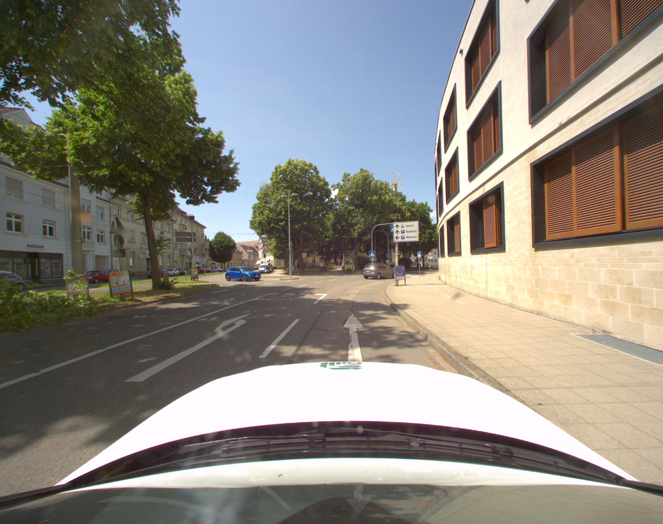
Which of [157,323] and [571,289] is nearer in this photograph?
[571,289]

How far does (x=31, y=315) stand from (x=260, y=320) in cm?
621

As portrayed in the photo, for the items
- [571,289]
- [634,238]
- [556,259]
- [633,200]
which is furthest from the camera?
[556,259]

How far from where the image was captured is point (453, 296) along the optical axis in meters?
10.2

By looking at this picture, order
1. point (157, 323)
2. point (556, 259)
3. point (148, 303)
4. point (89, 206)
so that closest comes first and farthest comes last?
point (556, 259)
point (157, 323)
point (148, 303)
point (89, 206)

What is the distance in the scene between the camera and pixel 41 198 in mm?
27176

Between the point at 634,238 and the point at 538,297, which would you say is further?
the point at 538,297

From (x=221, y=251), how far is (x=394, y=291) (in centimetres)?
7421

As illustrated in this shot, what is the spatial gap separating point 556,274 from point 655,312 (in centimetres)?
199

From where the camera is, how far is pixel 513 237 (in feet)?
23.6

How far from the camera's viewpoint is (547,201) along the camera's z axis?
6.06m

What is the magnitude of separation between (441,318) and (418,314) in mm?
823

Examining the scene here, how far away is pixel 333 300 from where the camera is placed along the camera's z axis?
1120 centimetres

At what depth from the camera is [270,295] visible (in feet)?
44.3

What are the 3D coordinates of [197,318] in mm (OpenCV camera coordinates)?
(-3944, 1652, 7683)

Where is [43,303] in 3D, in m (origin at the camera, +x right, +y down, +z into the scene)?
(-9.28, 1.32, 8.56)

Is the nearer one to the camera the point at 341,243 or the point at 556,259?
the point at 556,259

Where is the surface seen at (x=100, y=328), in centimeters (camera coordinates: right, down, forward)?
(-582, 165, 666)

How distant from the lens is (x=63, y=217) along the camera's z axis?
97.8ft

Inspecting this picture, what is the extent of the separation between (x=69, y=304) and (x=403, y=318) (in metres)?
10.5

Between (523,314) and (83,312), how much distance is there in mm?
12506

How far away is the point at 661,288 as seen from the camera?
3518 mm

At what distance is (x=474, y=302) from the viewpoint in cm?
841
